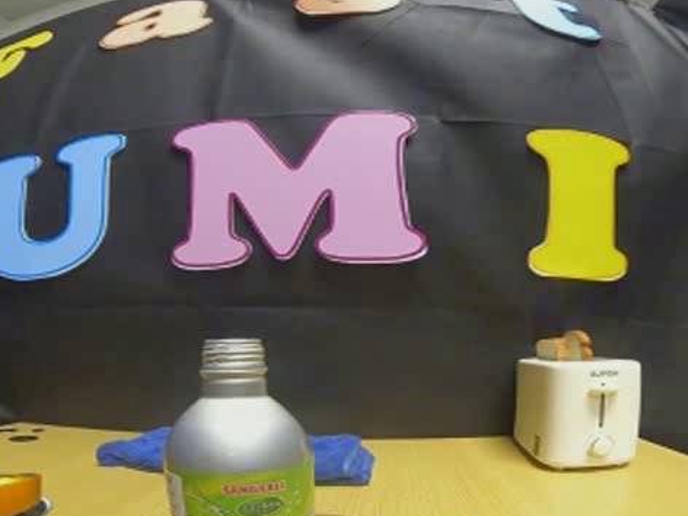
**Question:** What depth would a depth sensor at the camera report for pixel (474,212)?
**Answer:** 660 mm.

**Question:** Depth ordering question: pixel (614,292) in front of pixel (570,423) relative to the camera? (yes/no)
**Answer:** No.

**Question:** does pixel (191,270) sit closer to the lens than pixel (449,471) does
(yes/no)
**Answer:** No.

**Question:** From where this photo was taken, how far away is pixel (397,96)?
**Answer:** 692 mm.

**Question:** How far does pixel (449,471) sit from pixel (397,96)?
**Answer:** 610 mm.

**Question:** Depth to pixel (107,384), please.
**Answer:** 654 mm.

